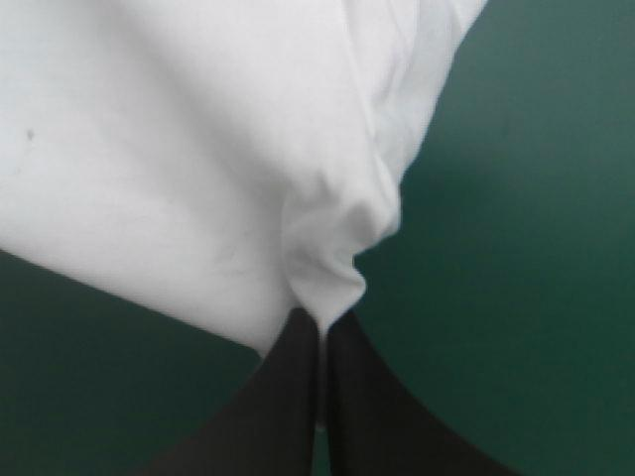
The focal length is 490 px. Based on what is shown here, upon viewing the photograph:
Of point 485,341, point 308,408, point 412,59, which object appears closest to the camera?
point 308,408

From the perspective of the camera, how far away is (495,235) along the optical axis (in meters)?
0.16

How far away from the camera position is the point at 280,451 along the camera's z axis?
2.51 inches

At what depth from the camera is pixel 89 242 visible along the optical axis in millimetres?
145

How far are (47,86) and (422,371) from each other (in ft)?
0.49

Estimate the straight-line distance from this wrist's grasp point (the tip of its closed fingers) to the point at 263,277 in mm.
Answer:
31

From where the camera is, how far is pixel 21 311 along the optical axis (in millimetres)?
176

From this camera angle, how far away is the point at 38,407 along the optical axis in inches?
7.47

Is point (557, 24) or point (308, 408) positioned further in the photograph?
point (557, 24)

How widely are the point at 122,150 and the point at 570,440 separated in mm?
186

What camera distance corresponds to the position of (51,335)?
179 mm

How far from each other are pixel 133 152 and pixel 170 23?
0.04 metres

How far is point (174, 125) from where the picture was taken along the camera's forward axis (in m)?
0.14

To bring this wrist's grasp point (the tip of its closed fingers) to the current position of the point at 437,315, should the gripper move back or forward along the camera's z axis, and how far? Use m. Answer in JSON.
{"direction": "forward", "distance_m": 0.046}

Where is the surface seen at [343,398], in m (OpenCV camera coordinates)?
(0.004, 0.030, 0.080)

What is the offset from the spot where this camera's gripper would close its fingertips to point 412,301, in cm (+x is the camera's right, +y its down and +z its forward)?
(3.1, -0.2, 4.5)

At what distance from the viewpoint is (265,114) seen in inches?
5.07

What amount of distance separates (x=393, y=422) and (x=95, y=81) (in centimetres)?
11.9

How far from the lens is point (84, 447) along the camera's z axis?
19.6cm

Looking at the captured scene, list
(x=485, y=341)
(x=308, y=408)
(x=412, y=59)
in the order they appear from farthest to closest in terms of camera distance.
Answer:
(x=485, y=341) > (x=412, y=59) > (x=308, y=408)

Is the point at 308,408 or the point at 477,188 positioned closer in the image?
the point at 308,408

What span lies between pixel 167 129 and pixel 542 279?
12.7 centimetres

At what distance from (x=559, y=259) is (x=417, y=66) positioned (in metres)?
0.08

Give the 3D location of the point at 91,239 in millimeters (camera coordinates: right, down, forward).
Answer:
(-66, 7, 145)

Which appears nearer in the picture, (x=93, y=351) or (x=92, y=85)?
(x=92, y=85)

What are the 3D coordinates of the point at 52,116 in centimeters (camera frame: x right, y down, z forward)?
(-7.5, -2.8, 14.0)

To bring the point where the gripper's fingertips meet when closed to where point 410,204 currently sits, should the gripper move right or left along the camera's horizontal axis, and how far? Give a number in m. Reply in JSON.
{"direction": "right", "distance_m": 0.029}
